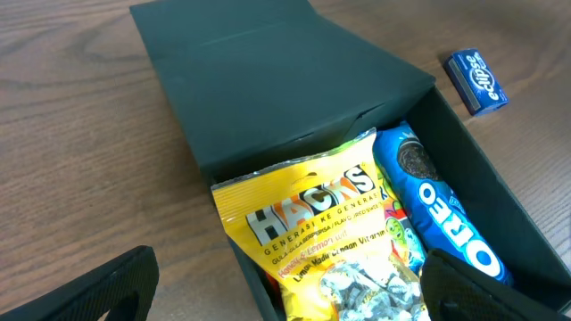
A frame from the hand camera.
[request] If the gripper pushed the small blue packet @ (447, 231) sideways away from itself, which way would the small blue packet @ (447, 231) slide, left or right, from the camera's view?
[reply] Right.
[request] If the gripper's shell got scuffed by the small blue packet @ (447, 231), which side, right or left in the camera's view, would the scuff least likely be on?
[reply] Left.
